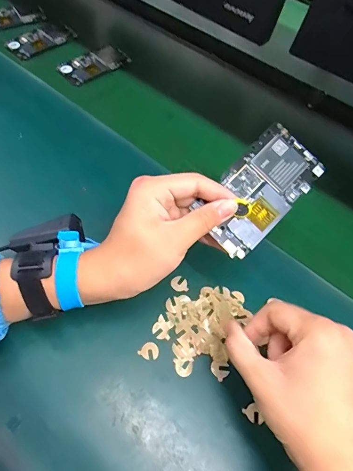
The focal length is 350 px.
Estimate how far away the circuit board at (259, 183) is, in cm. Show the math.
Edge pixels: (302, 145), (212, 239)
Actual size ≈ 12.0 cm
Apparent size = √((302 − 212)² + (239 − 145)²) = 130 px
Depth = focal length × actual size / apparent size = 350 × 12.0 / 130 = 32.3 cm
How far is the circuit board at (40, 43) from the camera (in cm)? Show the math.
Edge pixels: (10, 52), (68, 27)
Actual size ≈ 11.4 cm
Apparent size = √((68 − 10)² + (52 − 27)²) = 63 px
Depth = focal length × actual size / apparent size = 350 × 11.4 / 63 = 63.3 cm
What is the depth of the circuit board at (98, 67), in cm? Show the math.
Edge pixels: (64, 77), (122, 51)
Actual size ≈ 10.9 cm
Apparent size = √((122 − 64)² + (77 − 51)²) = 64 px
Depth = focal length × actual size / apparent size = 350 × 10.9 / 64 = 59.6 cm
